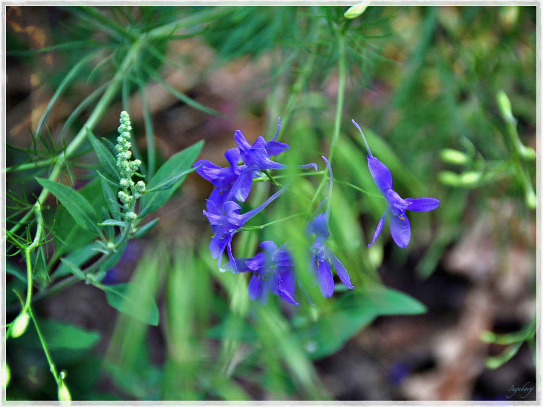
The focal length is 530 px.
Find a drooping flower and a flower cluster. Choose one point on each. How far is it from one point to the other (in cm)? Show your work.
Drooping flower: pixel (324, 250), depth: about 15.0 cm
Flower cluster: pixel (232, 222), depth: about 14.6 cm
Gap across the image: about 2.7 cm
Depth gap = 15.0 - 14.6 = 0.4 cm
Distance = sqrt(gap across the image^2 + depth gap^2) = sqrt(2.7^2 + 0.4^2) = 2.7 cm
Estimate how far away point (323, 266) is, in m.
0.151
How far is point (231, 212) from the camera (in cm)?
14.6
